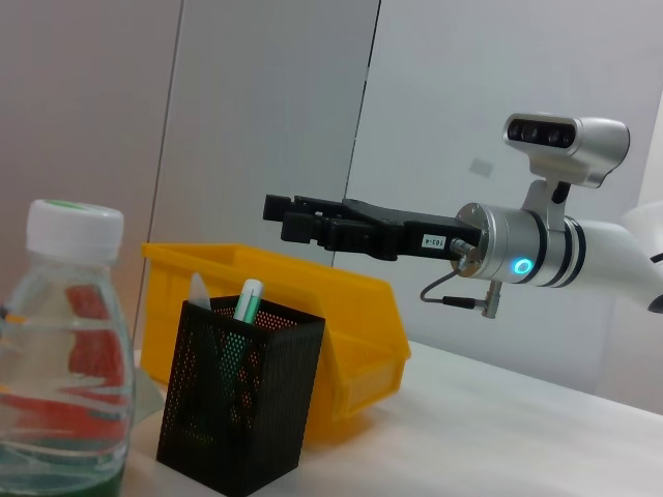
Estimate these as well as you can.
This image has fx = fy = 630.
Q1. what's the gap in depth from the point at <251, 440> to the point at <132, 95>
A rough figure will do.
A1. around 0.20 m

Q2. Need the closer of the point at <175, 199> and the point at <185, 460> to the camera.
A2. the point at <185, 460>

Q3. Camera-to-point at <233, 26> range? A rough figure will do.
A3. around 0.69 m

